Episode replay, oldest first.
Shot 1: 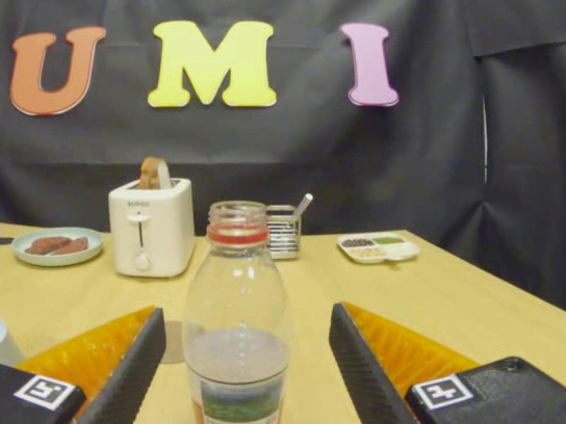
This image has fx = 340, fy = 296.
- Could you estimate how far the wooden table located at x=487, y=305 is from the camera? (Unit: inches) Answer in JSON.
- {"answer_in": 17.6}
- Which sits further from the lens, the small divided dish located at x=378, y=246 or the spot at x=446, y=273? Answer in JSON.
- {"answer": "small divided dish located at x=378, y=246"}
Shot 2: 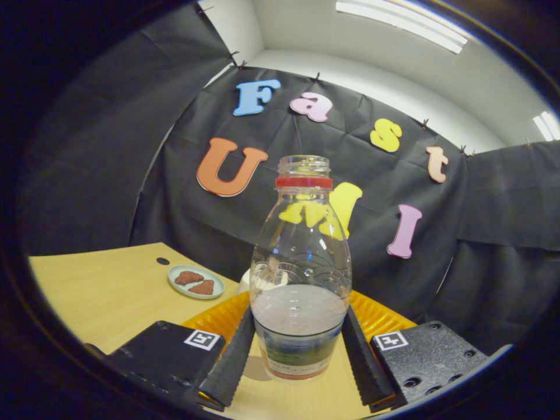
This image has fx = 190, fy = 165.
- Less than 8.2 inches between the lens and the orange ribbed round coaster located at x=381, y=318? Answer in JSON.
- {"answer": true}
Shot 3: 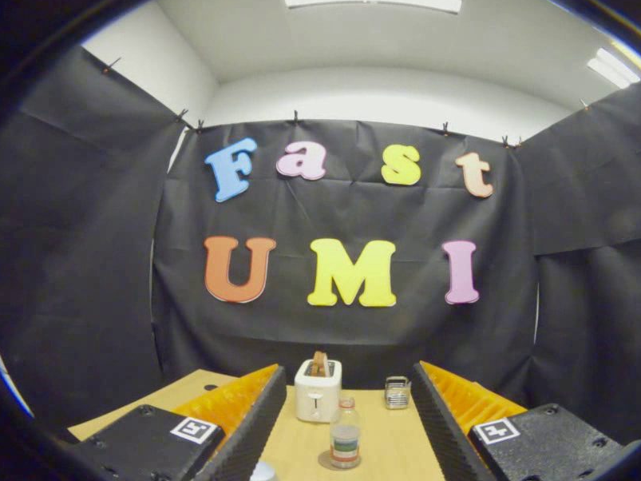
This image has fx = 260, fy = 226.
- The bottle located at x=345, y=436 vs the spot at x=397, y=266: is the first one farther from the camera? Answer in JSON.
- {"answer": false}
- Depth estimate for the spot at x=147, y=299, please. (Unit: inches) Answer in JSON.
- {"answer_in": 38.1}
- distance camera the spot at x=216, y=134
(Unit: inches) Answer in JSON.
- {"answer_in": 50.8}
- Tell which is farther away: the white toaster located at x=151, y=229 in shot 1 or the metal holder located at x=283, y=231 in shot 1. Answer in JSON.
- {"answer": "metal holder"}
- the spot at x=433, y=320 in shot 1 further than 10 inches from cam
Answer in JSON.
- {"answer": true}
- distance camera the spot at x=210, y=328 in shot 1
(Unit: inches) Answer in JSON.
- {"answer_in": 6.3}
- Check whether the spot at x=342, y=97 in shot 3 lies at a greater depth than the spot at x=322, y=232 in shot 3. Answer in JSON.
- {"answer": true}
